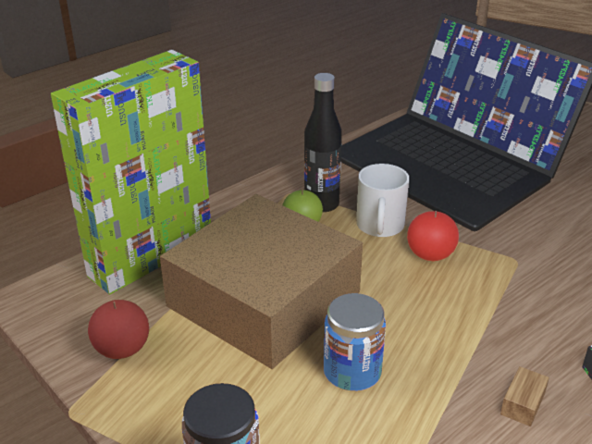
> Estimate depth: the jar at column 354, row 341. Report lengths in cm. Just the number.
93.7
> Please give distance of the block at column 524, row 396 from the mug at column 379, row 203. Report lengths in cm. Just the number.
37.8
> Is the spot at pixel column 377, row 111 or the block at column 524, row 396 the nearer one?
block at column 524, row 396
